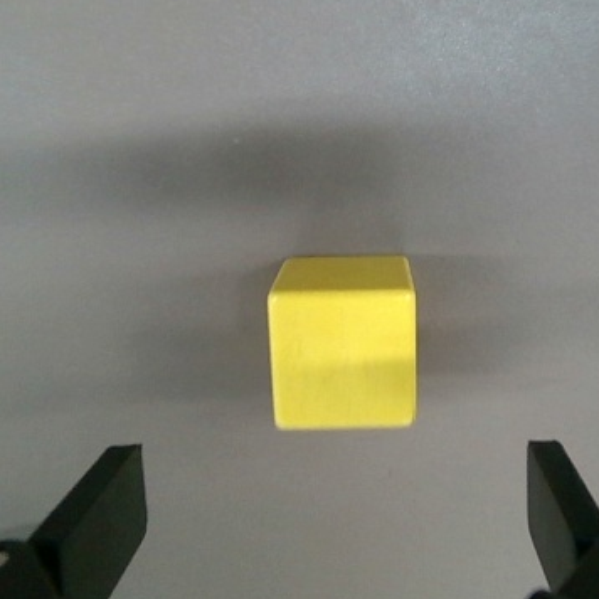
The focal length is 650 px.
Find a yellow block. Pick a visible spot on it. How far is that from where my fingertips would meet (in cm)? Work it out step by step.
Where the fingertips would meet: at (336, 455), depth ≈ 16.4 cm
Yellow block: at (339, 312), depth ≈ 21.4 cm
Ahead = object depth - fingertip depth = 21.4 - 16.4 = 5.0 cm
Right of the fingertips ≈ -0.2 cm
Down from the fingertips ≈ -2.9 cm
Straight-line distance = sqrt(ahead^2 + right^2 + down^2) = sqrt(5.0^2 + (-0.2)^2 + (-2.9)^2) = 5.8 cm
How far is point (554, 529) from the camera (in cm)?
12.5
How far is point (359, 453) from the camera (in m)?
0.275
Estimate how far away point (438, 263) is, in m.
0.259
